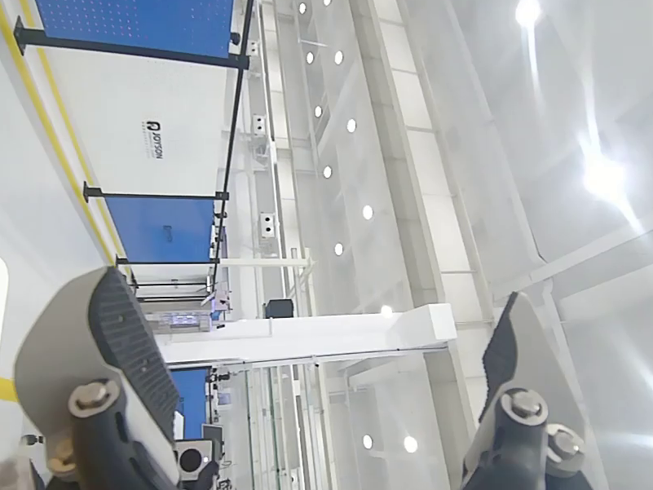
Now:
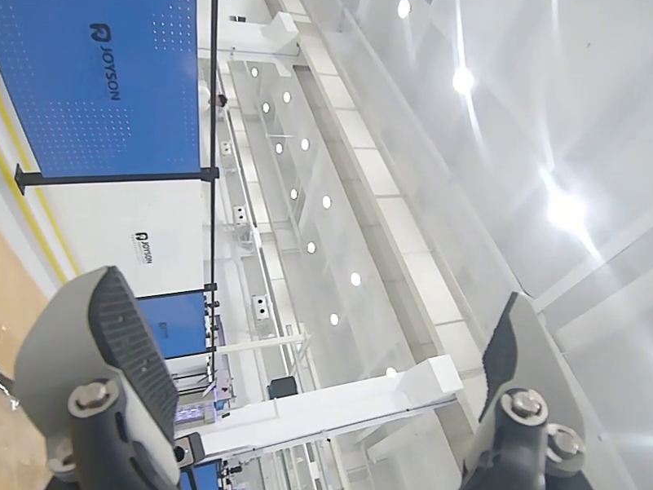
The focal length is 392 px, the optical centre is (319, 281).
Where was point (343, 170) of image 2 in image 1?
[380, 91]
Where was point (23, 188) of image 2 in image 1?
[23, 47]
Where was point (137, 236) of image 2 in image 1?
[148, 124]
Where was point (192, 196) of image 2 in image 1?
[214, 91]
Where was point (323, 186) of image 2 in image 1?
[350, 107]
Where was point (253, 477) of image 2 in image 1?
[239, 385]
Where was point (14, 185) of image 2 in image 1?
[12, 42]
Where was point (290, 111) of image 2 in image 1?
[329, 16]
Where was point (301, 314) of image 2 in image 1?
[306, 238]
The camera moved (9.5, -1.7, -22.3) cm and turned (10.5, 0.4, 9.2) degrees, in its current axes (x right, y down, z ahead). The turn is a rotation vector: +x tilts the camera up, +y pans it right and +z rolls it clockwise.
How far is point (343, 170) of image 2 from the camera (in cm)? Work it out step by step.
Match in image 1: (380, 91)
Lens distortion: small
Corrected for the turn = (380, 91) rotated by (-10.5, -0.4, -9.2) degrees = (350, 167)
Parallax in x = 350 - 343 = 7 px, too small to triangulate
Estimated depth ≈ 670.3 cm
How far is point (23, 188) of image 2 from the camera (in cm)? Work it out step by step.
Match in image 1: (23, 47)
Lens distortion: too large to triangulate
Estimated depth ≈ 221.8 cm
